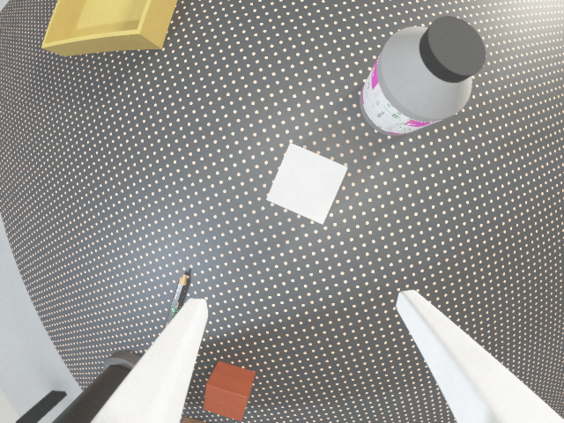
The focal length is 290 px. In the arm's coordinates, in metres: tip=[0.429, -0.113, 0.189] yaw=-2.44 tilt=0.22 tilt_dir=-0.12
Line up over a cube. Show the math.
Cube: at (307, 183)
Spot straight below the gripper: (313, 226)
Offset right in the image: about -0.004 m
Offset up in the image: about 0.039 m
Image right, in the arm's axes = (cos(yaw), sin(yaw)) = (cos(-2.44), sin(-2.44)) = (-0.764, -0.645)
Image up, in the arm's axes = (-sin(yaw), cos(yaw)) = (0.645, -0.764)
Move = offset right * image right + offset up * image up = -0.004 * (-0.764, -0.645) + 0.039 * (0.645, -0.764) = (0.028, -0.027) m
Goal = tip + move = (0.429, -0.113) + (0.028, -0.027) = (0.457, -0.140) m
Length of the move = sqrt(0.028^2 + (-0.027)^2) = 0.039 m
Already lined up (within 0.02 m)? 0.039 >= 0.02, so no
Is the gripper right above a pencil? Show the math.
Pencil: at (177, 299)
Spot straight below the gripper: (313, 226)
Offset right in the image: about -0.130 m
Offset up in the image: about -0.073 m
Image right, in the arm's axes = (cos(yaw), sin(yaw)) = (cos(-2.44), sin(-2.44)) = (-0.764, -0.645)
Image up, in the arm's axes = (-sin(yaw), cos(yaw)) = (0.645, -0.764)
Move = offset right * image right + offset up * image up = -0.130 * (-0.764, -0.645) + (-0.073) * (0.645, -0.764) = (0.052, 0.140) m
Goal = tip + move = (0.429, -0.113) + (0.052, 0.140) = (0.481, 0.027) m
Length of the move = sqrt(0.052^2 + 0.140^2) = 0.149 m
Lined up (within 0.02 m)? 0.149 >= 0.02, so no
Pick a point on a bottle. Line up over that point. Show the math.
Bottle: at (422, 76)
Spot straight below the gripper: (313, 226)
Offset right in the image: about 0.057 m
Offset up in the image: about 0.095 m
Image right, in the arm's axes = (cos(yaw), sin(yaw)) = (cos(-2.44), sin(-2.44)) = (-0.764, -0.645)
Image up, in the arm's axes = (-sin(yaw), cos(yaw)) = (0.645, -0.764)
Move = offset right * image right + offset up * image up = 0.057 * (-0.764, -0.645) + 0.095 * (0.645, -0.764) = (0.018, -0.109) m
Goal = tip + move = (0.429, -0.113) + (0.018, -0.109) = (0.447, -0.222) m
Length of the move = sqrt(0.018^2 + (-0.109)^2) = 0.110 m
Already lined up (within 0.02 m)? 0.110 >= 0.02, so no
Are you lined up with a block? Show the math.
Block: at (228, 390)
Spot straight below the gripper: (313, 226)
Offset right in the image: about -0.076 m
Offset up in the image: about -0.155 m
Image right, in the arm's axes = (cos(yaw), sin(yaw)) = (cos(-2.44), sin(-2.44)) = (-0.764, -0.645)
Image up, in the arm's axes = (-sin(yaw), cos(yaw)) = (0.645, -0.764)
Move = offset right * image right + offset up * image up = -0.076 * (-0.764, -0.645) + (-0.155) * (0.645, -0.764) = (-0.042, 0.167) m
Goal = tip + move = (0.429, -0.113) + (-0.042, 0.167) = (0.387, 0.054) m
Length of the move = sqrt((-0.042)^2 + 0.167^2) = 0.172 m
Lined up (within 0.02 m)? 0.172 >= 0.02, so no
